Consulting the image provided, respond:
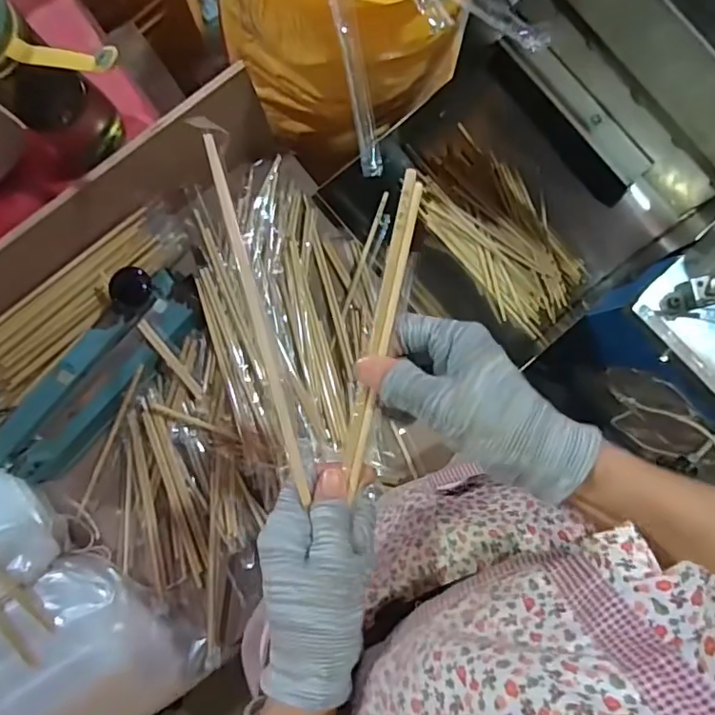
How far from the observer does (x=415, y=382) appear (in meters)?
0.303

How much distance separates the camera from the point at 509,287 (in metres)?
0.818

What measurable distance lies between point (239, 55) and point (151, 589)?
2.305 feet

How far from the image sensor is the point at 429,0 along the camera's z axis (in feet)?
1.637

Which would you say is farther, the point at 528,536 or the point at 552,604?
the point at 528,536

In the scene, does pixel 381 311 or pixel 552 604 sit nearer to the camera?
pixel 552 604

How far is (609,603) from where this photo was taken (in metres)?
0.243

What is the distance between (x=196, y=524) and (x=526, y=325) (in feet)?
1.774

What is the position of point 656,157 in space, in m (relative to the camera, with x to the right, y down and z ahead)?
(0.344, -0.230, 0.614)

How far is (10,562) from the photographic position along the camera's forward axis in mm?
691

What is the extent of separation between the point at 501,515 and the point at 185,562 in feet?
1.678

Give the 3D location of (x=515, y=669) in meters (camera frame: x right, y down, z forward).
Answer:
(0.062, 0.122, 0.218)

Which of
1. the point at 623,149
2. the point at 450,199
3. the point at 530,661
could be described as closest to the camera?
the point at 530,661

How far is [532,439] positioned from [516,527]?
0.342 feet

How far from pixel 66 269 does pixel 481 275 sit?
1.820 feet

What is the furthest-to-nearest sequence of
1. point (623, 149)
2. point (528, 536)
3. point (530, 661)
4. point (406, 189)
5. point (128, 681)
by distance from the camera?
point (128, 681), point (623, 149), point (528, 536), point (406, 189), point (530, 661)

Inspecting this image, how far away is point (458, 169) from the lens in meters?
0.826

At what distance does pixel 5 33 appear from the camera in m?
0.432

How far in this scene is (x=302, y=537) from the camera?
313mm

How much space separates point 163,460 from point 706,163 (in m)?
0.720

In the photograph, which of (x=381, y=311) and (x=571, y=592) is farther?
(x=381, y=311)

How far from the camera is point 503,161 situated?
0.825m

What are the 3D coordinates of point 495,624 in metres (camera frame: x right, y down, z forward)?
(0.067, 0.129, 0.271)
